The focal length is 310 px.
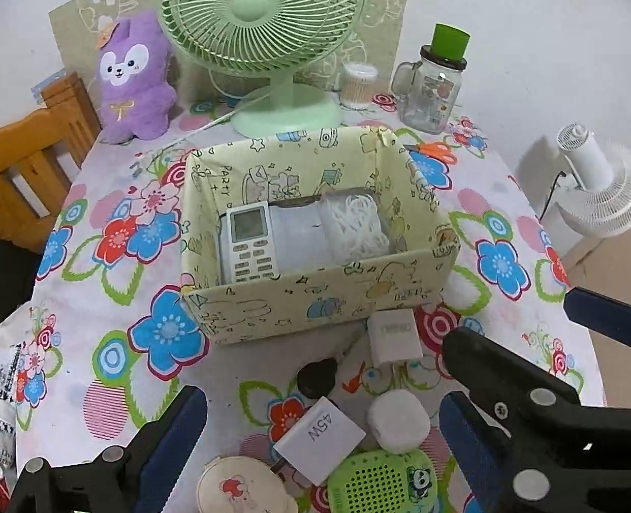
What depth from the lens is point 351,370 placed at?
0.838 feet

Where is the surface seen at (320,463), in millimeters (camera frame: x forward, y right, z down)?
(189, 3, 149)

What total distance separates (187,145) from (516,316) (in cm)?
49.7

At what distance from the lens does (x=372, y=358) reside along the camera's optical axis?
0.848 ft

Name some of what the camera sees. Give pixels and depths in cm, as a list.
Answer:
- remote (249, 241): 29.0 cm
- white coil bag (356, 223): 31.3 cm

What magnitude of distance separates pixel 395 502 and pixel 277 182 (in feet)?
1.021

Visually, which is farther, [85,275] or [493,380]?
[85,275]

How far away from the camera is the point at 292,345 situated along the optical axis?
0.265m

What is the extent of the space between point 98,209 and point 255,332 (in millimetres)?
305

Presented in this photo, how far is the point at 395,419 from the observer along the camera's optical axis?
0.213 m

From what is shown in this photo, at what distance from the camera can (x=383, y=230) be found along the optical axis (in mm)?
316

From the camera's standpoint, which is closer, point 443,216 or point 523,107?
point 443,216

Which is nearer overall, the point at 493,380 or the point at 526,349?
the point at 493,380

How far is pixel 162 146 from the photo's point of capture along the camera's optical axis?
0.425 meters

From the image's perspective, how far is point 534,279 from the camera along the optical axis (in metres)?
0.323

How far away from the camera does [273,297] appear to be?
20.0cm

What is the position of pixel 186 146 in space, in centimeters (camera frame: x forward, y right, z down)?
(42.3, -19.2, -17.2)

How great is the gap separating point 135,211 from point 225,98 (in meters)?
0.285
